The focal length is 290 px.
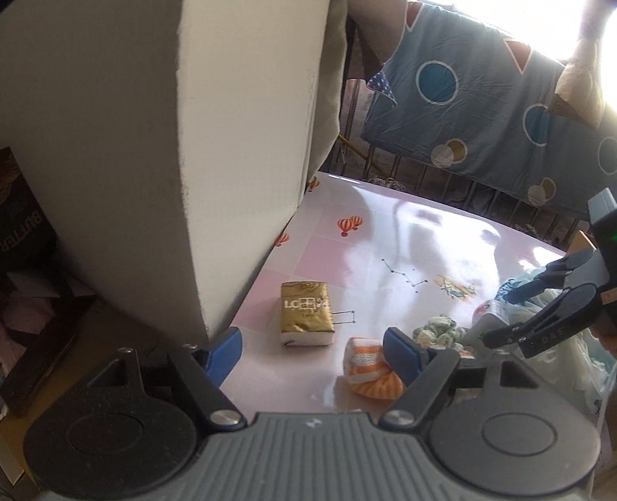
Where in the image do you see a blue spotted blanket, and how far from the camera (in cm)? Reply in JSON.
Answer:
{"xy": [487, 101], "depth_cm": 107.8}

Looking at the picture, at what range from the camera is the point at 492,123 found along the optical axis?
1.123 metres

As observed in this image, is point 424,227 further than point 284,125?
Yes

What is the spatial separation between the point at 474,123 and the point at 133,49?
146.4 centimetres

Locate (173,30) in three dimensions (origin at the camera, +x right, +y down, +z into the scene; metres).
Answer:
(-0.076, -0.125, 0.118)

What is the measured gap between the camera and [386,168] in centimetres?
154.2

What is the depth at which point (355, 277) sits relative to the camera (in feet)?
1.305

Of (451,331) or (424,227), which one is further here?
(424,227)

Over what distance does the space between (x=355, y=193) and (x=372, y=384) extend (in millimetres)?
406

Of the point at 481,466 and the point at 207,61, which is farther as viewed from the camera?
the point at 207,61

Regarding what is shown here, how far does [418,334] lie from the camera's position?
0.960 ft

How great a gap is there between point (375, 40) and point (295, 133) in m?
0.404

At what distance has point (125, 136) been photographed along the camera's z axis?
17.2 cm

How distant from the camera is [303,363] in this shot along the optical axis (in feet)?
0.934

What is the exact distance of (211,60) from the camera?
6.22 inches

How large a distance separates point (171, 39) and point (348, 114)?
4.851 ft

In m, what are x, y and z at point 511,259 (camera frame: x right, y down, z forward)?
(0.391, 0.014, 0.467)

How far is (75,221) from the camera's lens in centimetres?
26.6
